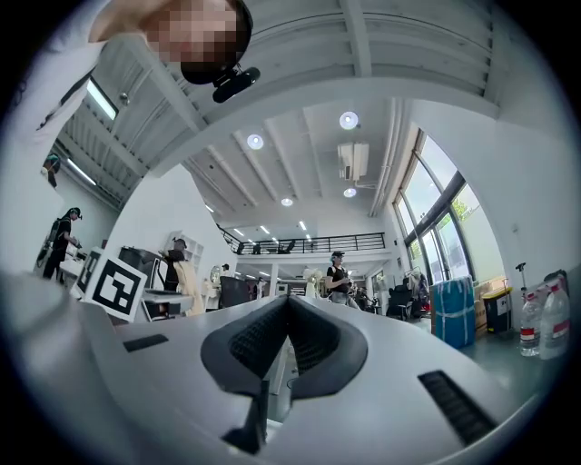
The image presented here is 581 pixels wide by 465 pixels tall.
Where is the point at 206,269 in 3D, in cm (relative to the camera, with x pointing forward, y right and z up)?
(336.8, -233.4, -109.5)

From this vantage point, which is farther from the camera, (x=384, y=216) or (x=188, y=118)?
(x=384, y=216)

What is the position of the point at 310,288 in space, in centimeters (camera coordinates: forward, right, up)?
(102.3, 15.7, -46.2)

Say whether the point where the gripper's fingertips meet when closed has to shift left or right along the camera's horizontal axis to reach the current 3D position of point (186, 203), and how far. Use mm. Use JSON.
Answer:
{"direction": "left", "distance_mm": 2708}

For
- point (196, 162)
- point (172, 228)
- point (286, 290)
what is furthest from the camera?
point (196, 162)

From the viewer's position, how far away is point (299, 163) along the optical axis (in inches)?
201.65

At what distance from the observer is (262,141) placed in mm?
3563

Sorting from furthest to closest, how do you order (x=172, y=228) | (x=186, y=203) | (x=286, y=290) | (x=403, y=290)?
(x=286, y=290)
(x=186, y=203)
(x=172, y=228)
(x=403, y=290)

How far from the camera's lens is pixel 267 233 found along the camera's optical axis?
23.370 ft

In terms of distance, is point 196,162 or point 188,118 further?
point 196,162

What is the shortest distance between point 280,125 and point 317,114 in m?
1.24

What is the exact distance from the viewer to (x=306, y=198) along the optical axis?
6784 mm

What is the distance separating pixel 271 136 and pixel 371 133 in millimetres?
3290

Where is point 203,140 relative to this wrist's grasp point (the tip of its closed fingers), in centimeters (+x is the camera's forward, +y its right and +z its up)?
(117.8, -101.9, 110.7)

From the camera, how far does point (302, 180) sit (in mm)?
5816

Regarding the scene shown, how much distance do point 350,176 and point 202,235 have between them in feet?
17.04

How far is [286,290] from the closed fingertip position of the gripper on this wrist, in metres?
4.08

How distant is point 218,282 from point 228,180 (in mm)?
4625

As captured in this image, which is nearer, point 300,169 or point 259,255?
point 300,169

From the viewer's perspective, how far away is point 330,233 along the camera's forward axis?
5.85 meters

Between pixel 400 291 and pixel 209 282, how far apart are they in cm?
441.1

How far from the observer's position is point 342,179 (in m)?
5.35

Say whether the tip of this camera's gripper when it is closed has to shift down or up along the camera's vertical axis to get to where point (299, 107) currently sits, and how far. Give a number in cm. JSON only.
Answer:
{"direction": "up", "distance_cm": 115.8}

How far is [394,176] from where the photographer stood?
372.6 centimetres

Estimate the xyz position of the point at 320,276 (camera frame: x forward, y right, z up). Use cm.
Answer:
(106.3, 23.5, -37.9)

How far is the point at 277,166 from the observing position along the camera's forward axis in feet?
17.78

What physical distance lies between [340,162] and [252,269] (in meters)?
6.43
